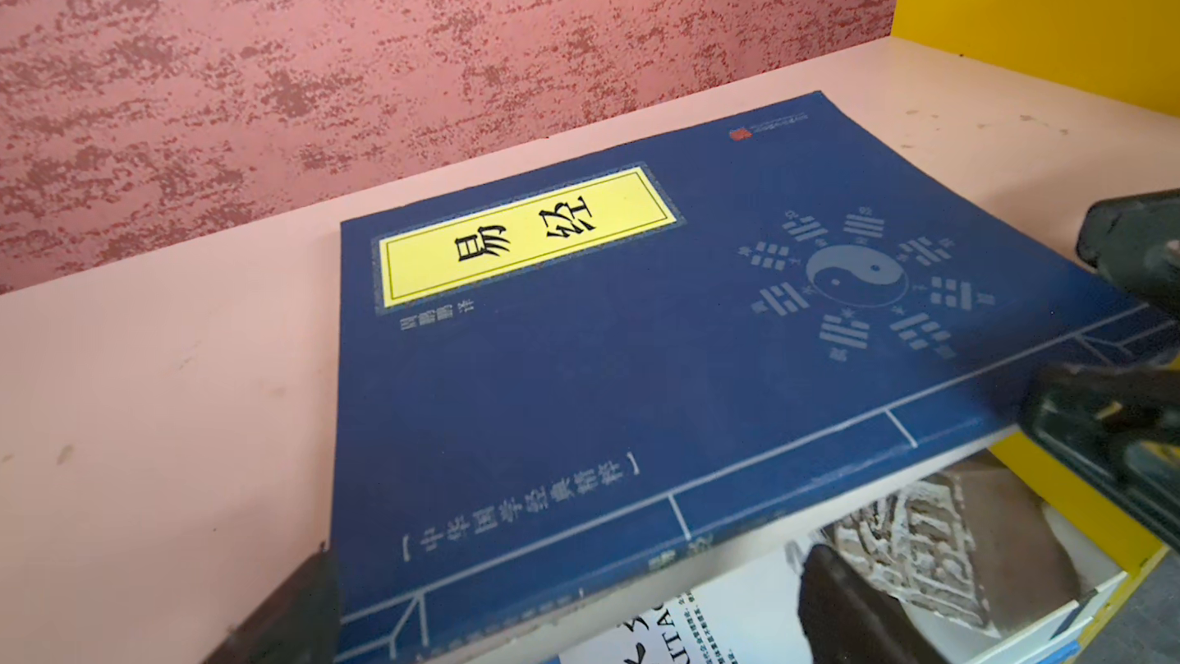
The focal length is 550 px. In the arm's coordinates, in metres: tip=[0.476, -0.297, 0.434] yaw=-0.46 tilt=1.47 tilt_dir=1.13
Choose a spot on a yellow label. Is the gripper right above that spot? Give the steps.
Yellow label: pixel (527, 236)
Spot straight below the gripper: (573, 590)
Offset right in the picture: about -0.012 m
Offset up in the picture: about 0.099 m
Picture right, in the arm's axes = (cos(yaw), sin(yaw)) = (cos(-0.46), sin(-0.46)) = (0.896, -0.444)
Picture up, in the arm's axes = (-sin(yaw), cos(yaw)) = (0.444, 0.896)
Move = offset right * picture right + offset up * picture up = -0.012 * (0.896, -0.444) + 0.099 * (0.444, 0.896) = (0.033, 0.094) m
Goal = tip + move = (0.476, -0.297) + (0.033, 0.094) = (0.509, -0.203) m
Length of the move = sqrt(0.033^2 + 0.094^2) = 0.100 m
Lined up (within 0.02 m)? 0.100 >= 0.02, so no
